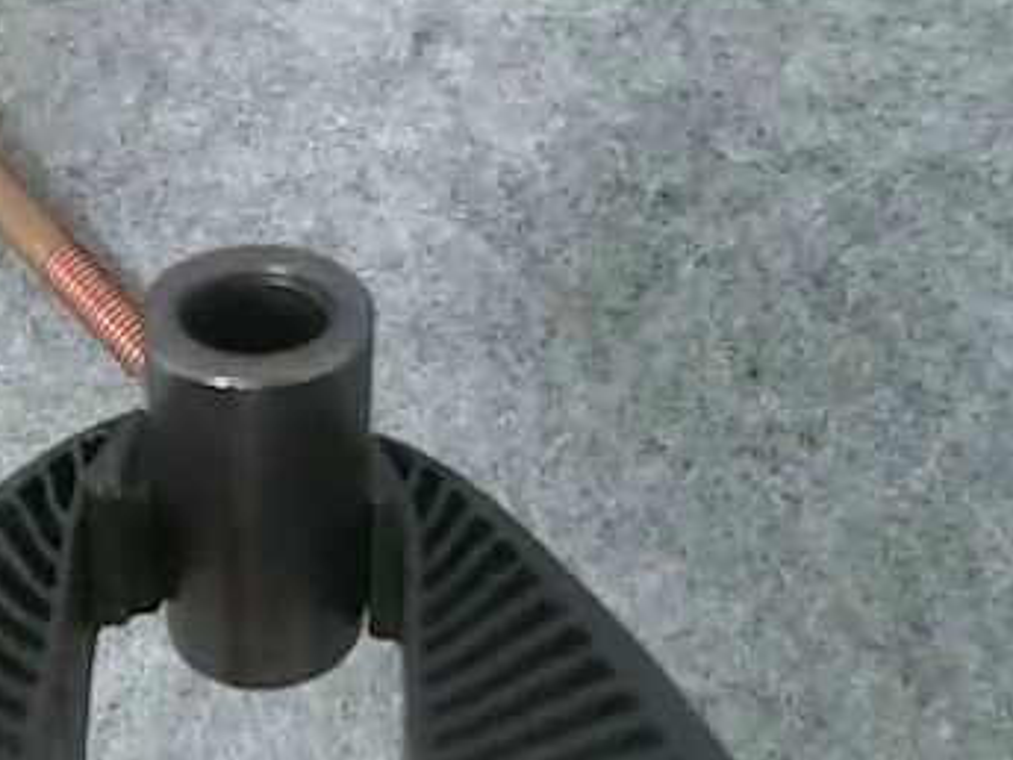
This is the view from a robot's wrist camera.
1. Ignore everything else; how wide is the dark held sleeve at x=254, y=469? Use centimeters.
Approximately 2 centimeters
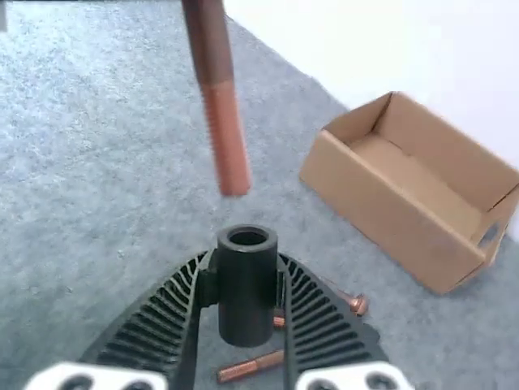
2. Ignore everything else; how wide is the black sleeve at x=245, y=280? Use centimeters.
Approximately 2 centimeters
